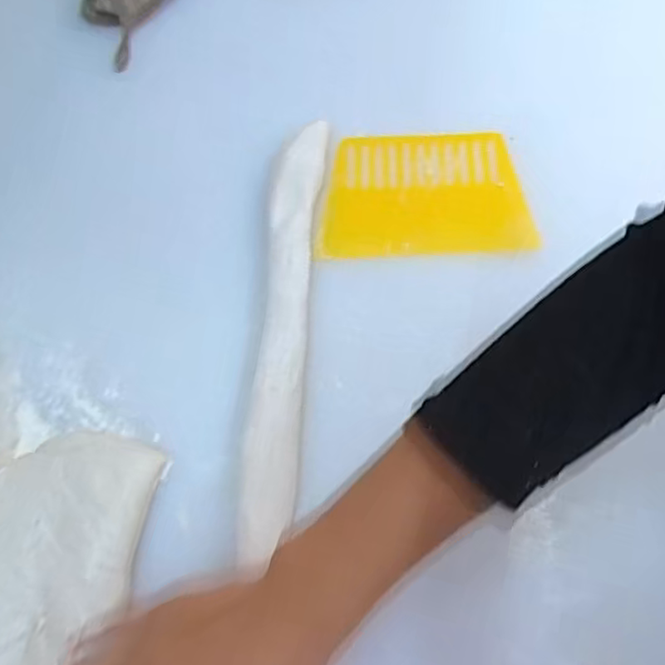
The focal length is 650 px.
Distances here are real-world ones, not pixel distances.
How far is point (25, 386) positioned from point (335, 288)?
0.744 ft

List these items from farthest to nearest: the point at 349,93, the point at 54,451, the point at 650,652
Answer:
the point at 349,93 > the point at 54,451 > the point at 650,652

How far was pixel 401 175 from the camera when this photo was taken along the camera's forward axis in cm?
48.6

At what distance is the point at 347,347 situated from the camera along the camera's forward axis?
0.45m

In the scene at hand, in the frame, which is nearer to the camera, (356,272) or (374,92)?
(356,272)

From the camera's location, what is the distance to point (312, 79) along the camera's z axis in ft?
5.49

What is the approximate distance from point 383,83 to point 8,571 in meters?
1.55

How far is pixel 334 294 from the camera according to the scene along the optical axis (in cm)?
46.1

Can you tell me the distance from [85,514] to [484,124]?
1.66 metres

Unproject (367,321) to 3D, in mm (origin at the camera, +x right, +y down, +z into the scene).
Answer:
(24, -8, 449)

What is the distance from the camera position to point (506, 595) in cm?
38.3

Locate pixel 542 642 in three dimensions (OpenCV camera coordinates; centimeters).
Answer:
(12.1, 17.9, 37.8)

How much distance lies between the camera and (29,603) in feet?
1.26

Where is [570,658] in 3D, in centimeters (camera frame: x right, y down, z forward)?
(13.6, 18.7, 37.6)

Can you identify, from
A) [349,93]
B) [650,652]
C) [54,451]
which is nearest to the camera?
[650,652]

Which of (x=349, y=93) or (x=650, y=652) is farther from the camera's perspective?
(x=349, y=93)

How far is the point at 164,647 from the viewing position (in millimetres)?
295

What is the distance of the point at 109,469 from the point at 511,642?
0.26m

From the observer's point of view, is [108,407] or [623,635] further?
[108,407]

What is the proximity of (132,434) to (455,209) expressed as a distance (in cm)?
27.2

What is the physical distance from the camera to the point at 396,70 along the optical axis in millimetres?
1669

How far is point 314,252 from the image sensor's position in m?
0.47

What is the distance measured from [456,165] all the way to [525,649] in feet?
1.06
